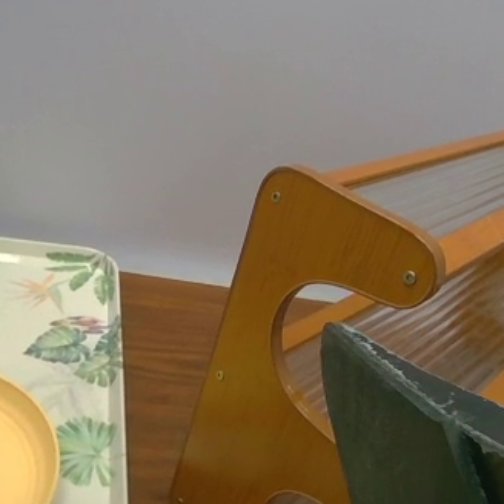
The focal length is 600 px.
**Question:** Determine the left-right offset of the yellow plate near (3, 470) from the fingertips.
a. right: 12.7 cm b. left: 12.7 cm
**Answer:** b. left: 12.7 cm

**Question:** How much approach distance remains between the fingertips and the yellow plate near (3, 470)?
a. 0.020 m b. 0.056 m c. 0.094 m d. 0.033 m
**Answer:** c. 0.094 m

